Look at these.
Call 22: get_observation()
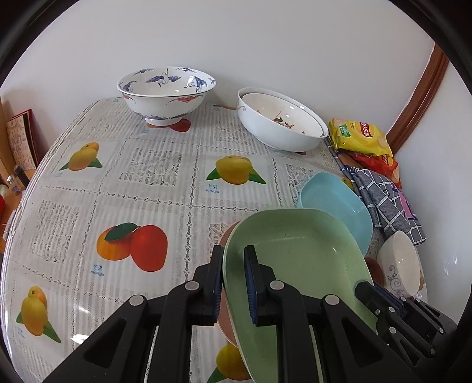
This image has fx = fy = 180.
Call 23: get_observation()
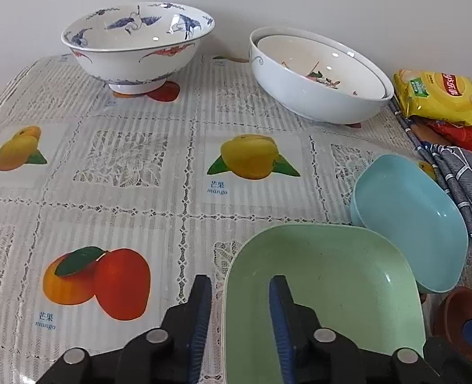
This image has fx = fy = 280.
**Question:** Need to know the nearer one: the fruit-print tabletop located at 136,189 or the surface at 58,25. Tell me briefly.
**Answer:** Going with the fruit-print tabletop located at 136,189.

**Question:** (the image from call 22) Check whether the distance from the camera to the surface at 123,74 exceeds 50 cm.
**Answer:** no

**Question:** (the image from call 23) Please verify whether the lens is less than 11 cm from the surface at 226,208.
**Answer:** no

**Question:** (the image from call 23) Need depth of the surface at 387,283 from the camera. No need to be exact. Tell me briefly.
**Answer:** The depth is 18 cm.

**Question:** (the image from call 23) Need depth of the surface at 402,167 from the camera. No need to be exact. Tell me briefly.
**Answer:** That's 27 cm.

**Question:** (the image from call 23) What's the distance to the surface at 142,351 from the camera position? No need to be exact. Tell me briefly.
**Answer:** Close to 7 cm.

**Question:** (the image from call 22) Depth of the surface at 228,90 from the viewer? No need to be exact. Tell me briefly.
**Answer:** Roughly 37 cm.

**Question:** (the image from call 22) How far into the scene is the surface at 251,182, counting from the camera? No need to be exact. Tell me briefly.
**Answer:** I'd estimate 26 cm.

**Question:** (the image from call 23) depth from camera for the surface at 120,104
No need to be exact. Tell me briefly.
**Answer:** 29 cm from the camera.

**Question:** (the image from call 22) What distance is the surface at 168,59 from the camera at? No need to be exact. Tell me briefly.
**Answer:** The depth is 29 cm.

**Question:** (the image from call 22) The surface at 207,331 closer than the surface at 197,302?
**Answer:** no

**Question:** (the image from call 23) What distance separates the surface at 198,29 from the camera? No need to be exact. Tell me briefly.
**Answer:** Looks like 31 cm.

